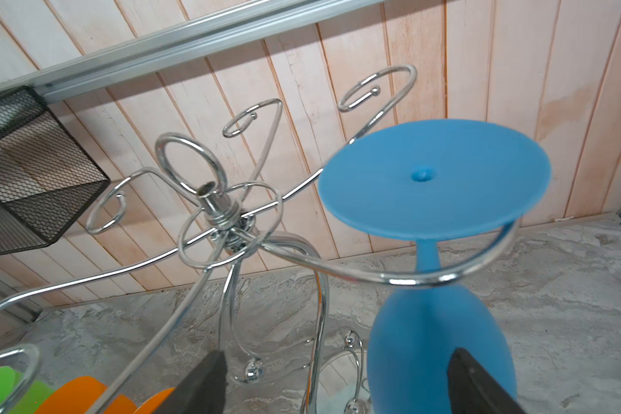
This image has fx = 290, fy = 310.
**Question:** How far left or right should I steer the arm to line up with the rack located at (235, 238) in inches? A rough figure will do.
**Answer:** The lateral move that lines the hand up with the rack located at (235, 238) is 2 inches to the left.

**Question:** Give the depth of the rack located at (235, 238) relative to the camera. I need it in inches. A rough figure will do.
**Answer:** Measured from the camera, the rack located at (235, 238) is 6 inches away.

